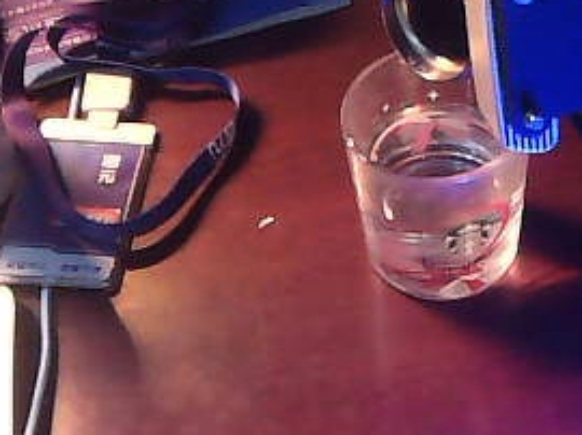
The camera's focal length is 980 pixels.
### The surface at (x=134, y=377) and the surface at (x=328, y=302): distance? Roughly is fine.
roughly 9 cm

### the surface at (x=578, y=384) vs the surface at (x=67, y=119), which is further away
the surface at (x=67, y=119)

### How far does the camera sit from the surface at (x=134, y=377)? Roughly is fine.
roughly 44 cm

### I need to know which is nearer the camera, the surface at (x=539, y=375) or the surface at (x=33, y=22).
the surface at (x=539, y=375)

### What's the distance between the surface at (x=210, y=216) and the surface at (x=33, y=22)? Roughly is fine.
roughly 17 cm

### Could you estimate how far the surface at (x=328, y=302) is from the camera? Roughly is fine.
roughly 45 cm

### I'd like the distance from the camera to the surface at (x=210, y=216). Roughly is fine.
roughly 49 cm

